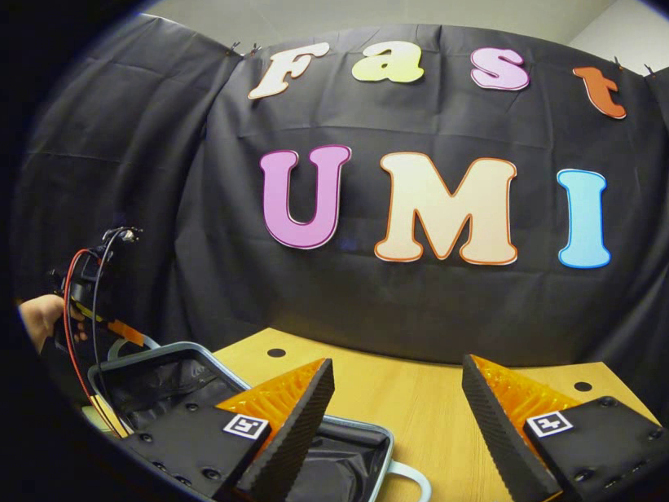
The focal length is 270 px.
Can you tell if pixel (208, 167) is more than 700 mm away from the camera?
yes
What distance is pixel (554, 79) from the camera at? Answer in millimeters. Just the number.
439
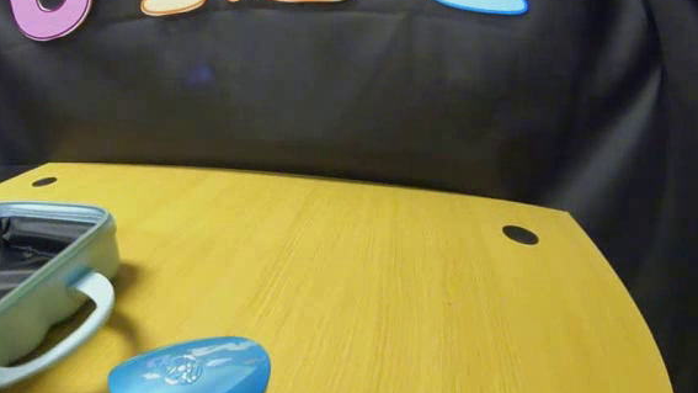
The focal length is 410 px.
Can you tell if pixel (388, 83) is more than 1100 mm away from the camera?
no
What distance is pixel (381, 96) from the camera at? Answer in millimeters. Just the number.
671
